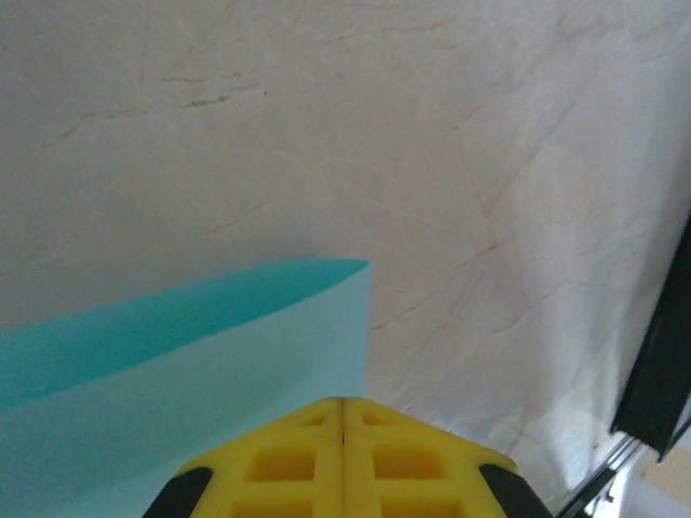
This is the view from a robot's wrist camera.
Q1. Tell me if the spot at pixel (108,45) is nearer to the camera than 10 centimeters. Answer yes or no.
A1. Yes.

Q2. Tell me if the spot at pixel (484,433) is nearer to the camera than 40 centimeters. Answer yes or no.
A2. Yes.

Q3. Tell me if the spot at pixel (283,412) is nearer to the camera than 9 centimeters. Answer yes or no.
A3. No.

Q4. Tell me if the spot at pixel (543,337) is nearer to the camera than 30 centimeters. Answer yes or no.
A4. Yes.

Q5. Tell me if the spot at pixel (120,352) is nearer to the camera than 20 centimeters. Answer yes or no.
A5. Yes.

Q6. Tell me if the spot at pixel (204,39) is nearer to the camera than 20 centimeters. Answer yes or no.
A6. Yes.

